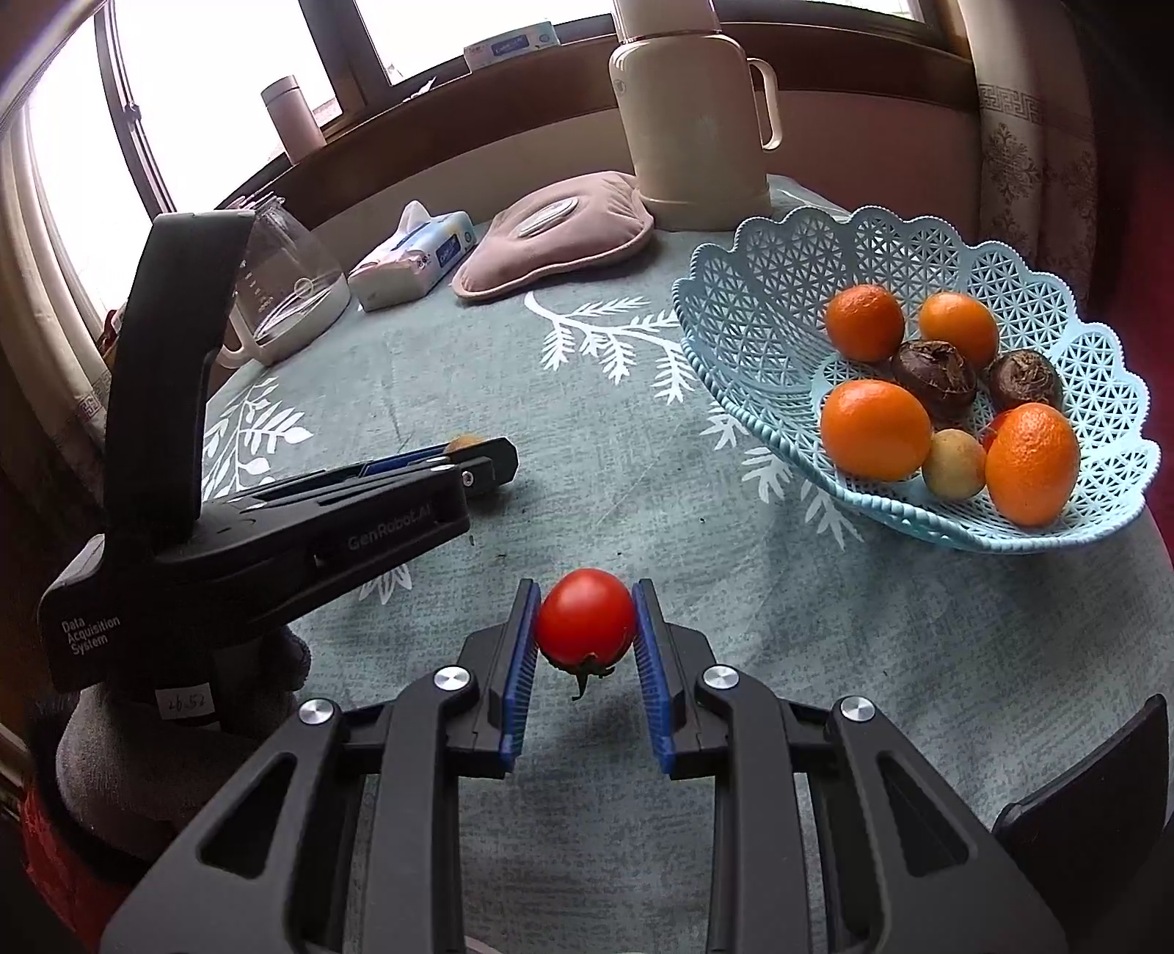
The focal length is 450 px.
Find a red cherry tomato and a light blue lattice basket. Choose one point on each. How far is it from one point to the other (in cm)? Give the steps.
Red cherry tomato: pixel (585, 614), depth ≈ 10.3 cm
Light blue lattice basket: pixel (761, 292), depth ≈ 19.5 cm
Offset in the image plane ≈ 15.2 cm
Depth offset = 19.5 - 10.3 = 9.2 cm
Straight-line distance = sqrt(offset in the image plane^2 + depth offset^2) = sqrt(15.2^2 + 9.2^2) = 17.8 cm
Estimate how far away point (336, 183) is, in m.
0.494
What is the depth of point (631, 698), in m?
0.124
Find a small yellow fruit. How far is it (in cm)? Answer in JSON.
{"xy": [954, 463], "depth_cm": 11.5}
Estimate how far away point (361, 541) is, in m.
0.096
